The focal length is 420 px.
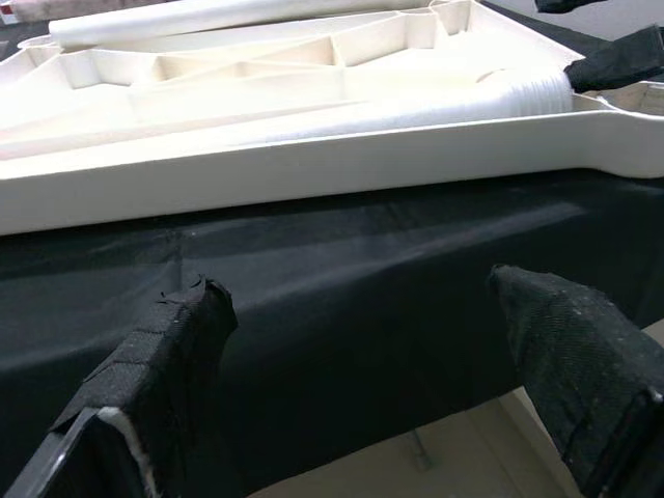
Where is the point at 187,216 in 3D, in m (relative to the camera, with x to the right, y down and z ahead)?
(-0.082, -0.019, 0.229)

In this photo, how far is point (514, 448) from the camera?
2.670ft

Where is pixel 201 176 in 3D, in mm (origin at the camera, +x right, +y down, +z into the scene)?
(-70, -38, 218)

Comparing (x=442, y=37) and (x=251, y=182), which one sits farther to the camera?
(x=442, y=37)

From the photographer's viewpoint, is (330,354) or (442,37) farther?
(442,37)

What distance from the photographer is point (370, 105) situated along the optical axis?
236 millimetres

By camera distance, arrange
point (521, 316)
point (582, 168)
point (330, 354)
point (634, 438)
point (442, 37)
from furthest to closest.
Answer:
point (442, 37) > point (582, 168) > point (330, 354) > point (521, 316) > point (634, 438)

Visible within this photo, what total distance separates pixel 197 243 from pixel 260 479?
120 mm

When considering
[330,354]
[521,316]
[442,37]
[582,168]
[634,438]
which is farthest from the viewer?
[442,37]

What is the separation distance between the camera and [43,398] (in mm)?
162

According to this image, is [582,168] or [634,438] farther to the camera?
[582,168]

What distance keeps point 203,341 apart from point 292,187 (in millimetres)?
147

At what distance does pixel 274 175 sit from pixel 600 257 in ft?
0.550

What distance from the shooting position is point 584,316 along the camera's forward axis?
0.073m

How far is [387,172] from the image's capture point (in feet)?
0.729

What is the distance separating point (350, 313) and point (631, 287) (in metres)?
0.152

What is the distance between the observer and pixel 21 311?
0.185 meters

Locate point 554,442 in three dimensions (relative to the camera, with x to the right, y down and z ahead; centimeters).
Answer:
(4.1, 3.6, 7.9)

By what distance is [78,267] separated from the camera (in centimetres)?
20.4

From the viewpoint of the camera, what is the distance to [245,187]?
0.222 meters

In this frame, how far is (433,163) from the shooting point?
0.724 ft

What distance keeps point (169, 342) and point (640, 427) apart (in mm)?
74

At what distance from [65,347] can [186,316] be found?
123mm
